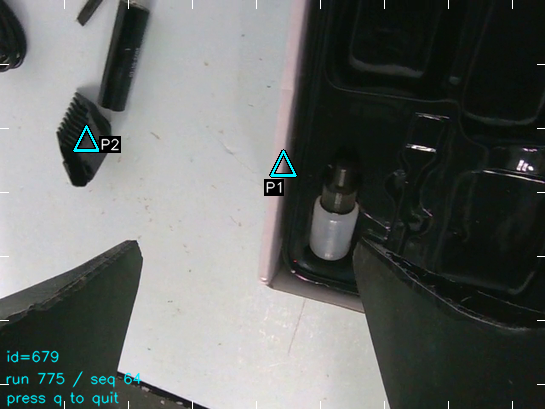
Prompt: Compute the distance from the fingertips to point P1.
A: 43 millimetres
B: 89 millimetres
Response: A

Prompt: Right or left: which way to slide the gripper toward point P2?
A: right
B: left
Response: B

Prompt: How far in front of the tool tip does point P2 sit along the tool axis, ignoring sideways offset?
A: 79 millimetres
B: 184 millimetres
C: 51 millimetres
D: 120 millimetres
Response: D

